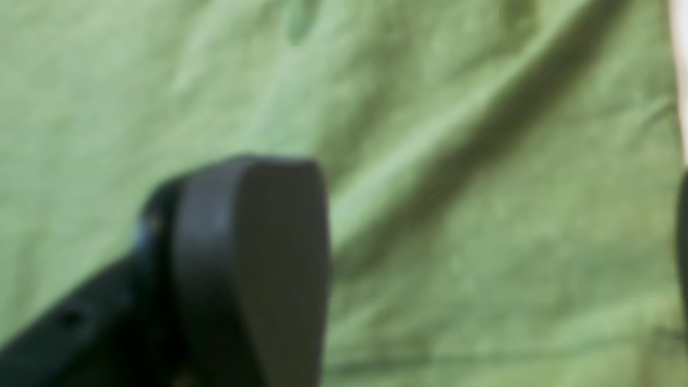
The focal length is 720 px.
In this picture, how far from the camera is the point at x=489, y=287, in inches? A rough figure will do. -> That's 7 in.
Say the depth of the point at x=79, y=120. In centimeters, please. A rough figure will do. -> That's 27 cm.
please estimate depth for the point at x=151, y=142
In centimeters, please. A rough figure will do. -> Maybe 26 cm.
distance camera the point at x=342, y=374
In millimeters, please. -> The point at x=342, y=374 sits about 186 mm away.
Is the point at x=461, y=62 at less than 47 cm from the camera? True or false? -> True.
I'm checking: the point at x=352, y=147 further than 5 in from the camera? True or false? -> True.
